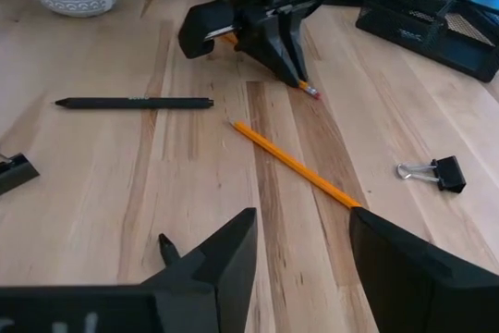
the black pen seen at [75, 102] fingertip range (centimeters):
26.4
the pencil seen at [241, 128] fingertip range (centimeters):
18.0
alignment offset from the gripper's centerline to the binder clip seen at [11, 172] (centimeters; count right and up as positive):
-20.0, -2.2
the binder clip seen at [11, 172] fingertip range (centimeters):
22.4
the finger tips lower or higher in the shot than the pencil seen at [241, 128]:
lower
